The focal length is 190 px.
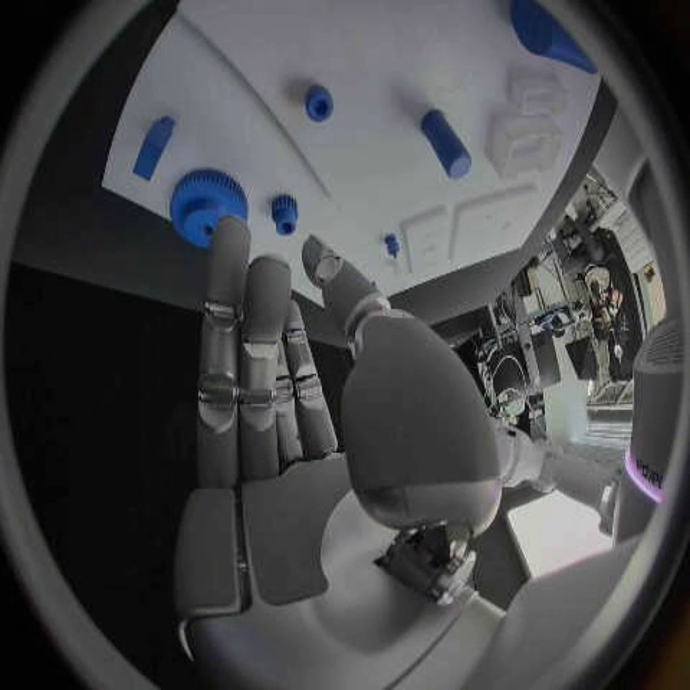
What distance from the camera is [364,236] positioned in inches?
7.70

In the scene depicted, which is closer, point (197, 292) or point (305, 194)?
point (305, 194)

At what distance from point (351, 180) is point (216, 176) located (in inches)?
3.74

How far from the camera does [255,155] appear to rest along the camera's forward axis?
96mm

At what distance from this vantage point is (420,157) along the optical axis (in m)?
0.110

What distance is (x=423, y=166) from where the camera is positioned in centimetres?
11.7

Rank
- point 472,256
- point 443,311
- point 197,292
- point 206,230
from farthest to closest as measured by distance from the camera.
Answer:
point 443,311, point 472,256, point 197,292, point 206,230

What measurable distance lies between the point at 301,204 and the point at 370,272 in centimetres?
14.4

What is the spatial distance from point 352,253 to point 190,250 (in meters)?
0.179

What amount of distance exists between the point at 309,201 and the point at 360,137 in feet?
0.205

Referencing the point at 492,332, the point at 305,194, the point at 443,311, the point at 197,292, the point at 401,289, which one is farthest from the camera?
the point at 492,332

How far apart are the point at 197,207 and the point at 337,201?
0.346 ft

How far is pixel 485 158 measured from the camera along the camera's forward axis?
0.353ft

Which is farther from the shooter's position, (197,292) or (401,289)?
(401,289)

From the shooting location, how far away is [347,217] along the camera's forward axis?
0.548 feet

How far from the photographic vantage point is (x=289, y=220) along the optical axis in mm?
128

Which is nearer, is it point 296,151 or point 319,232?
point 296,151

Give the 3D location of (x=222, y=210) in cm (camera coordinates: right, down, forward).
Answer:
(-8.2, -7.4, 10.8)

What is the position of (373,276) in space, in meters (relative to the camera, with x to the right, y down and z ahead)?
(0.050, -0.081, 0.280)

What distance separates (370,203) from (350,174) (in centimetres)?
4.0

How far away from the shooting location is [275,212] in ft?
0.422

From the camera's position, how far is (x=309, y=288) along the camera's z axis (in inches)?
10.67

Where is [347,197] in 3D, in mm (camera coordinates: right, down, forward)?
(6, -95, 140)
